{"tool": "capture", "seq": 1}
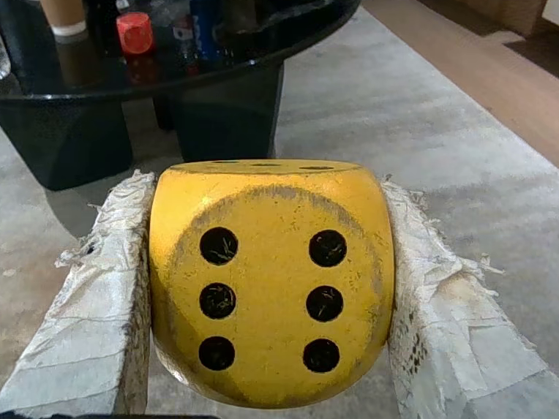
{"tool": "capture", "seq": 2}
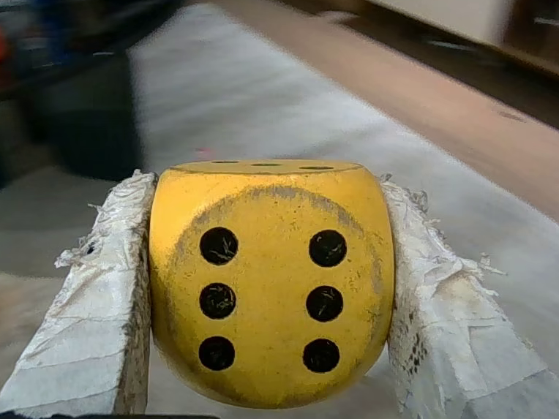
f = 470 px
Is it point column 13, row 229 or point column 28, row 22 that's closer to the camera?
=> point column 28, row 22
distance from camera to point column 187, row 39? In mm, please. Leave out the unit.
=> 1829
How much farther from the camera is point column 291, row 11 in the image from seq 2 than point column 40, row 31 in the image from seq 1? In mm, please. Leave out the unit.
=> 1191
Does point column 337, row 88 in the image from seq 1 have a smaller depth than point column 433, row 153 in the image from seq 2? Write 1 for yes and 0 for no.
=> 0
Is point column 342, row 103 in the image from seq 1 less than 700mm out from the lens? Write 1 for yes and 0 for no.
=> 0
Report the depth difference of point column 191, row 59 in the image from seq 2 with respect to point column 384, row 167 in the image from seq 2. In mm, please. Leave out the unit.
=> 486
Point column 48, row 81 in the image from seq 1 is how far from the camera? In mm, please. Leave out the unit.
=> 666
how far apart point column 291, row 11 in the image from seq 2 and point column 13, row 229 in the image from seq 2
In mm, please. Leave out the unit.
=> 1476
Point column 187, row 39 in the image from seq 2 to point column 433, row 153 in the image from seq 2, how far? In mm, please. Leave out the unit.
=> 1086
